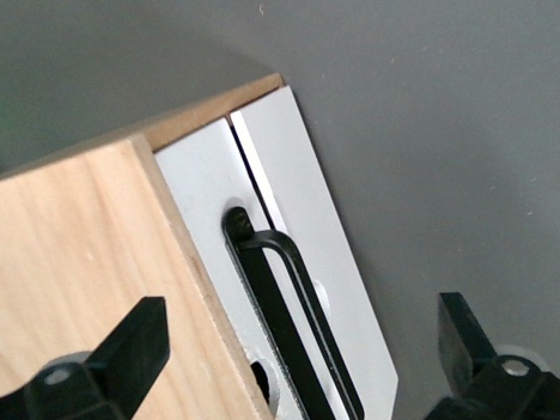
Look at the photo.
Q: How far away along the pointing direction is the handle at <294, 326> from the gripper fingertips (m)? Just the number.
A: 0.139
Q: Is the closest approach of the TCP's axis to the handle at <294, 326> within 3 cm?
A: no
